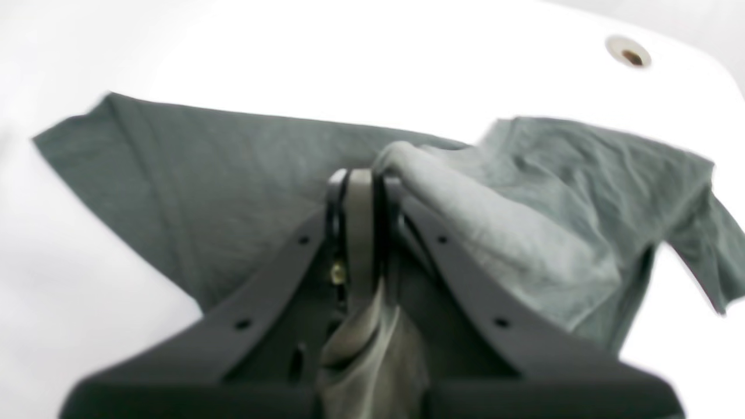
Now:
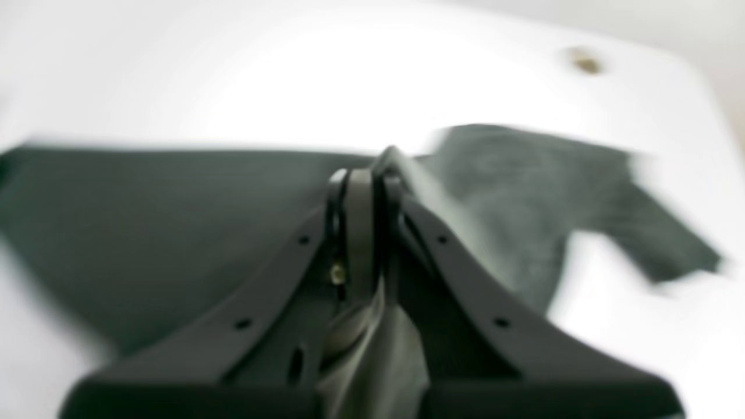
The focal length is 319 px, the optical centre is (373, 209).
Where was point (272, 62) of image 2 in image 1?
[320, 37]
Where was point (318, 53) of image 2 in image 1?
[366, 31]
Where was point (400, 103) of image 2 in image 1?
[449, 86]
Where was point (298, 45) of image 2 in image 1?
[346, 21]
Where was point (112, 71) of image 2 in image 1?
[163, 37]
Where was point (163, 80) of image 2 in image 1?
[212, 49]
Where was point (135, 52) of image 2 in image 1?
[186, 20]
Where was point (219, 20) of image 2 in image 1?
out of view
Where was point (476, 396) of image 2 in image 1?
on the gripper
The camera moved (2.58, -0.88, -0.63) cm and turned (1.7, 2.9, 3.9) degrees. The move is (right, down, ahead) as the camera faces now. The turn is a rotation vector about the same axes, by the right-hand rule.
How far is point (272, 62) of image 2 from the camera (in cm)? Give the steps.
Match in image 1: (320, 37)
Lens distortion: small
Without the rotation = (320, 37) rotated by (-1.7, -2.9, -3.9) degrees = (293, 52)
Shift in x = 293 - 272 = 21 px
Pixels from centre = 293 - 373 = -80 px
Depth = (focal length * move right - pixels from centre * move ahead) / shift = (319 * 2.58 - (-80) * (-0.63)) / 21 = (823.02 - 50.4) / 21 = 772.62 / 21 = 36.8 cm
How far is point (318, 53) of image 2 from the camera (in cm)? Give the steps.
Match in image 1: (366, 31)
Lens distortion: small
Without the rotation = (366, 31) rotated by (-1.7, -2.9, -3.9) degrees = (338, 44)
Shift in x = 338 - 318 = 20 px
Pixels from centre = 338 - 373 = -35 px
Depth = (focal length * move right - pixels from centre * move ahead) / shift = (319 * 2.58 - (-35) * (-0.63)) / 20 = (823.02 - 22.05) / 20 = 800.97 / 20 = 40.0 cm
